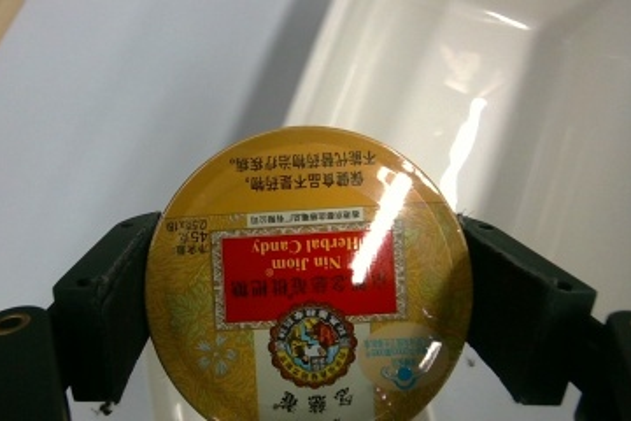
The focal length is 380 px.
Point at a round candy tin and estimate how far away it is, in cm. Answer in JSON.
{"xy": [309, 285], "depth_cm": 7.9}
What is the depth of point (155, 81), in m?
0.300
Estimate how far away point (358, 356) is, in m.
0.078
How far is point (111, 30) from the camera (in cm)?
30.8
